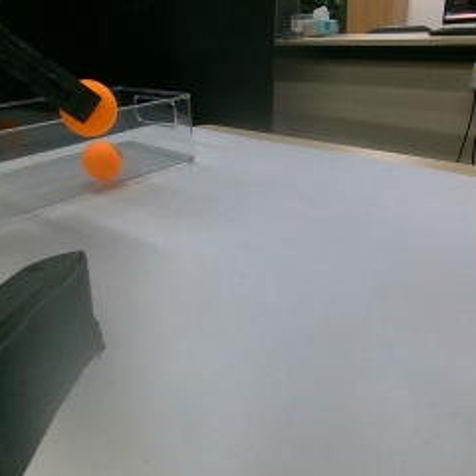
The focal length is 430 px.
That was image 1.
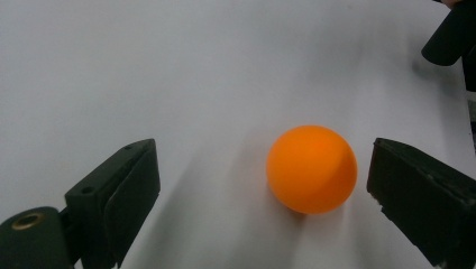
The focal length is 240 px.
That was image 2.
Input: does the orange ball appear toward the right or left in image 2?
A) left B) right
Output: B) right
